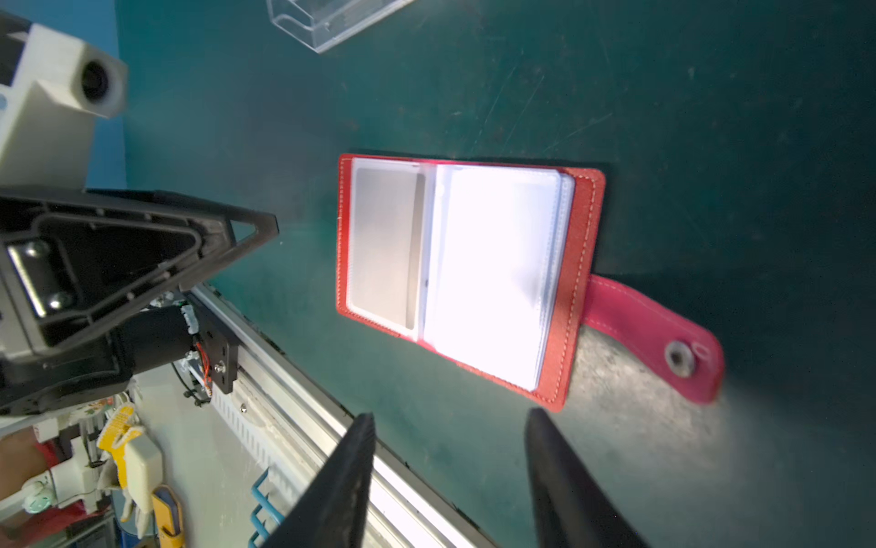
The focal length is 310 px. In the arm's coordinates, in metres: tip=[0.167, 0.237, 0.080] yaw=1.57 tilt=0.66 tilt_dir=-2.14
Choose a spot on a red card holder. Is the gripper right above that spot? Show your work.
Red card holder: at (552, 391)
Spot straight below the gripper: (514, 359)
Offset right in the image: about 0.018 m
Offset up in the image: about -0.011 m
Image right, in the arm's axes = (cos(yaw), sin(yaw)) = (cos(1.57), sin(1.57)) = (0.001, 1.000)
Image up, in the arm's axes = (-sin(yaw), cos(yaw)) = (-1.000, 0.001)
Move = offset right * image right + offset up * image up = 0.018 * (0.001, 1.000) + (-0.011) * (-1.000, 0.001) = (0.011, 0.018) m
New position = tip + move = (0.167, 0.237) + (0.011, 0.018) = (0.178, 0.255) m
Length of the move = sqrt(0.011^2 + 0.018^2) = 0.021 m
Lined up (within 0.02 m)? 0.021 >= 0.02, so no
